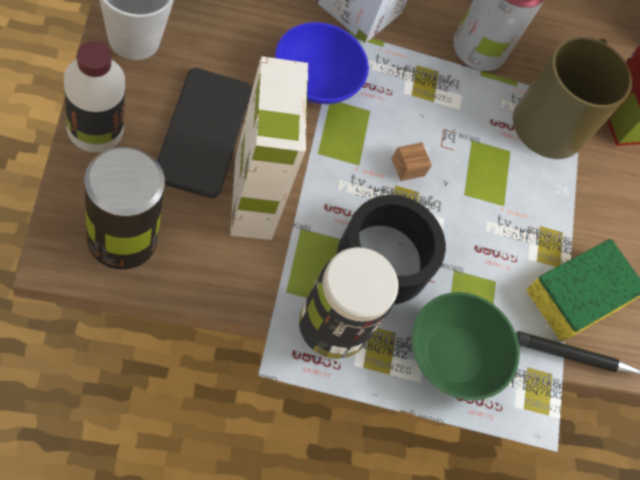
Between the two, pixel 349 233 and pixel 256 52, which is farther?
pixel 256 52

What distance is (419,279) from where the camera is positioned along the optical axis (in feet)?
2.85

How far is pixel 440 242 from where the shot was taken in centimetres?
89.2

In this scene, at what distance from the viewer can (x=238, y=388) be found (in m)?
1.67

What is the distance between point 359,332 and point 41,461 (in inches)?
37.23

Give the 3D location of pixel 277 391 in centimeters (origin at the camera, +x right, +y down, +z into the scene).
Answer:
(-7.8, 27.8, 168.2)

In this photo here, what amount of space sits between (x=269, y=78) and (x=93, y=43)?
0.17 meters

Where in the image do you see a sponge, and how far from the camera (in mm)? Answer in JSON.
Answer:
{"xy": [585, 289], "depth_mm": 917}

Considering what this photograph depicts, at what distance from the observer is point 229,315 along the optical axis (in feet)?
2.84

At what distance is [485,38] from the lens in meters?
1.00

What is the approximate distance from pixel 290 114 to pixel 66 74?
0.22 meters

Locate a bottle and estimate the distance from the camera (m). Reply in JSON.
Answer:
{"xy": [94, 98], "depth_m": 0.831}

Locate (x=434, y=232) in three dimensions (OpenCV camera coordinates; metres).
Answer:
(0.112, -0.007, 0.895)

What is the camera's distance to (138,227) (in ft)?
2.58

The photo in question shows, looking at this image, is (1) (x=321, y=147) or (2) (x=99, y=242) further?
(1) (x=321, y=147)

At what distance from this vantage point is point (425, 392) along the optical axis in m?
0.87

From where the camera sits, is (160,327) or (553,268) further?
(160,327)

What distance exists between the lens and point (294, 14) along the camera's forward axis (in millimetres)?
1036

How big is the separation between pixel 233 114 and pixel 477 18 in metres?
0.29
